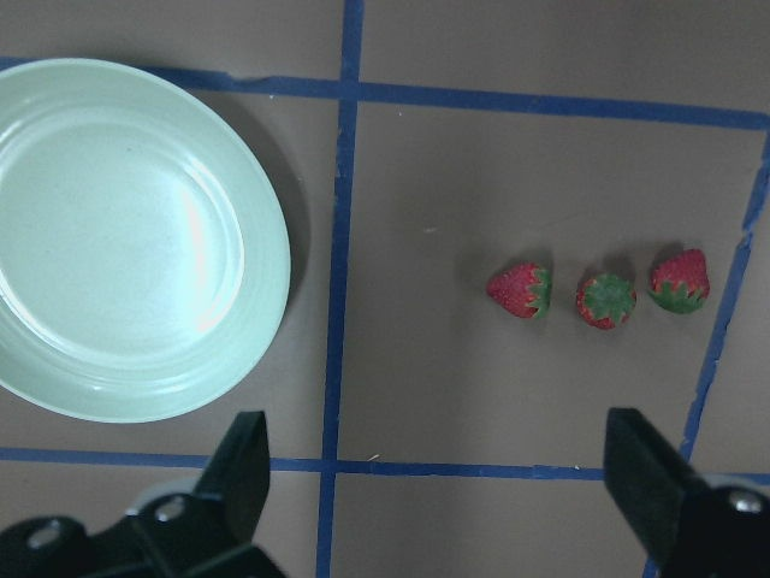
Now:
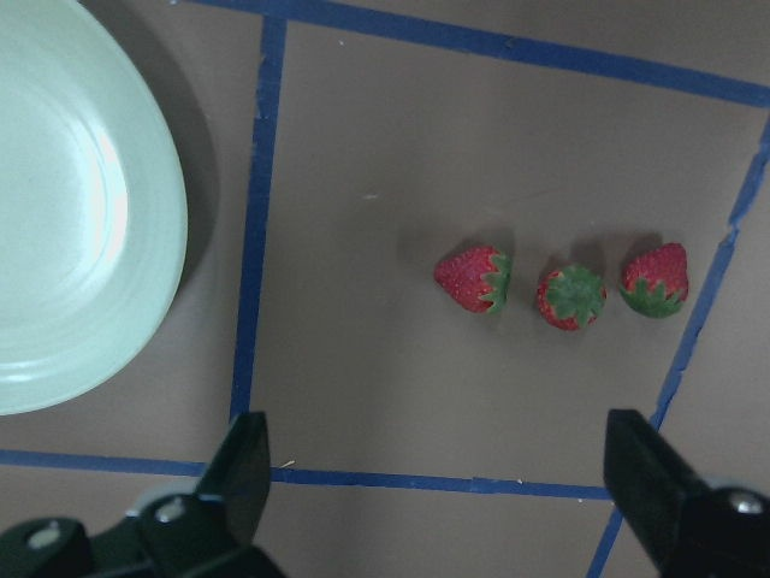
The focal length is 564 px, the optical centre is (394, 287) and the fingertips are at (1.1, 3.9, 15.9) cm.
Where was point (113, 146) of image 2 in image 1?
[231, 206]
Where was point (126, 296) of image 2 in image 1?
[242, 323]
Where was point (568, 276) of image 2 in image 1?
[601, 282]
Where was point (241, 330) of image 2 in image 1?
[331, 345]
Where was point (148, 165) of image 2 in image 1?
[257, 218]
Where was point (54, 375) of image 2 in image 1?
[188, 388]
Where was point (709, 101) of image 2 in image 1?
[712, 130]
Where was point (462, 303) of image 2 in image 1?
[512, 310]
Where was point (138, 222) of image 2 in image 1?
[250, 263]
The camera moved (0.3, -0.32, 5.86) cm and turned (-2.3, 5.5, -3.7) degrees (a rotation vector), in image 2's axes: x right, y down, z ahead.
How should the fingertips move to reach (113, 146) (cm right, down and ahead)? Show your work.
Match in image 1: (231, 206)
Lens distortion: small
With the camera's turn undone = (231, 206) rotated by (2.3, -5.5, 3.7) degrees = (176, 167)
Parallax in x = 176 − 113 = 63 px
Pixels from centre = 176 − 394 = -218 px
Depth = (focal length × move right − pixels from centre × move ahead) / parallax = (564 × 0.3 − (-218) × 5.86) / 63 = (169.2 − (-1277.48)) / 63 = 1446.68 / 63 = 23.0 cm
Right of the camera = (x − centre x) × depth / focal length = (113 − 394) × 23.0 / 564 = -11.5 cm
Down from the camera = (y − centre y) × depth / focal length = (146 − 287) × 23.0 / 564 = -5.8 cm
Offset = (right, down, depth) − fingertips = (-11.5, -5.8, 23.0) − (1.1, 3.9, 15.9) = (-12.6, -9.7, 7.1) cm
Is that point where the fingertips would close? no
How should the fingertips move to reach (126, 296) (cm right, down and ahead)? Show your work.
Match in image 1: (242, 323)
Lens distortion: small
With the camera's turn undone = (242, 323) rotated by (2.3, -5.5, 3.7) degrees = (181, 289)
Parallax in x = 181 − 126 = 55 px
Pixels from centre = 181 − 394 = -213 px
Depth = (focal length × move right − pixels from centre × move ahead) / parallax = (564 × 0.3 − (-213) × 5.86) / 55 = (169.2 − (-1248.18)) / 55 = 1417.38 / 55 = 25.8 cm
Right of the camera = (x − centre x) × depth / focal length = (126 − 394) × 25.8 / 564 = -12.3 cm
Down from the camera = (y − centre y) × depth / focal length = (296 − 287) × 25.8 / 564 = 0.4 cm
Offset = (right, down, depth) − fingertips = (-12.3, 0.4, 25.8) − (1.1, 3.9, 15.9) = (-13.4, -3.5, 9.9) cm
Is that point where the fingertips would close? no
